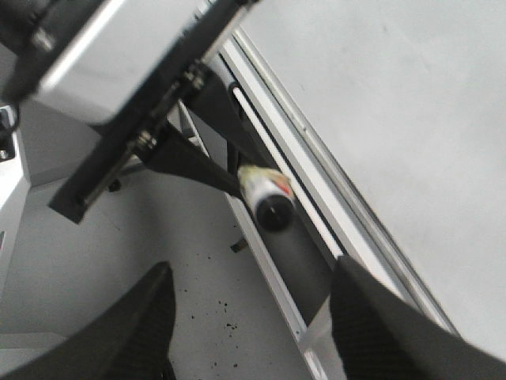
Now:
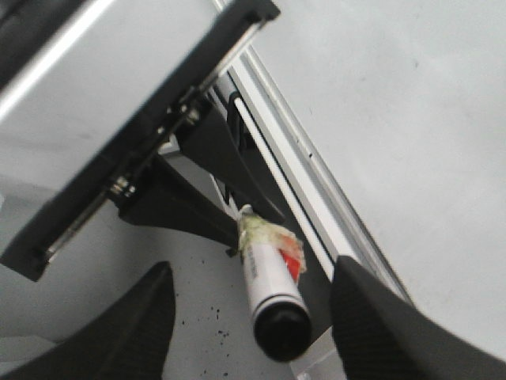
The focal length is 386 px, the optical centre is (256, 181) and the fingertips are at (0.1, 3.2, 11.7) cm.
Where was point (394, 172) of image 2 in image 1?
[375, 130]
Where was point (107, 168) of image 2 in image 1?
[137, 117]
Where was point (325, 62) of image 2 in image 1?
[311, 39]
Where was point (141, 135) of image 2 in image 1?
[159, 93]
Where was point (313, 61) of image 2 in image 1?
[302, 41]
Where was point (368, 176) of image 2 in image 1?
[354, 139]
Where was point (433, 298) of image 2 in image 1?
[414, 240]
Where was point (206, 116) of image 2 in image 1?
[209, 83]
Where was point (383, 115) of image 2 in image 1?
[363, 80]
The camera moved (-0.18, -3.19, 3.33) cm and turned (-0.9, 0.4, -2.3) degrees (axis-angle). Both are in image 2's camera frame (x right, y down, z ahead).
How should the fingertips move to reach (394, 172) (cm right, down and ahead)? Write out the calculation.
In image 1: (375, 130)
Lens distortion: small
Without the rotation = (375, 130) rotated by (0.9, -0.4, 2.3) degrees = (374, 129)
Disparity in y = 129 - 172 = -43 px
Pixels from centre = 129 - 181 = -52 px
Depth = (focal length · move down - pixels from centre · move ahead) / disparity = (386 · (-3.19) - (-52) · 3.33) / (-43) = (-1231.34 - (-173.16)) / (-43) = -1058.18 / (-43) = 24.6 cm
Right of the camera = (x - centre x) · depth / focal length = (394 - 256) · 24.6 / 386 = 8.8 cm
Down from the camera = (y - centre y) · depth / focal length = (172 - 181) · 24.6 / 386 = -0.6 cm
From the fingertips = (right, down, depth) - fingertips = (8.8, -0.6, 24.6) - (0.1, 3.2, 11.7) = (8.7, -3.8, 12.9) cm
Between the fingers? no
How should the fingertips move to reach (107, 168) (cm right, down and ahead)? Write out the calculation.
In image 1: (137, 117)
Lens distortion: small
Without the rotation = (137, 117) rotated by (0.9, -0.4, 2.3) degrees = (137, 106)
Disparity in y = 106 - 168 = -62 px
Pixels from centre = 106 - 181 = -75 px
Depth = (focal length · move down - pixels from centre · move ahead) / disparity = (386 · (-3.19) - (-75) · 3.33) / (-62) = (-1231.34 - (-249.75)) / (-62) = -981.59 / (-62) = 15.8 cm
Right of the camera = (x - centre x) · depth / focal length = (107 - 256) · 15.8 / 386 = -6.1 cm
Down from the camera = (y - centre y) · depth / focal length = (168 - 181) · 15.8 / 386 = -0.5 cm
From the fingertips = (right, down, depth) - fingertips = (-6.1, -0.5, 15.8) - (0.1, 3.2, 11.7) = (-6.2, -3.7, 4.1) cm
Between the fingers? no
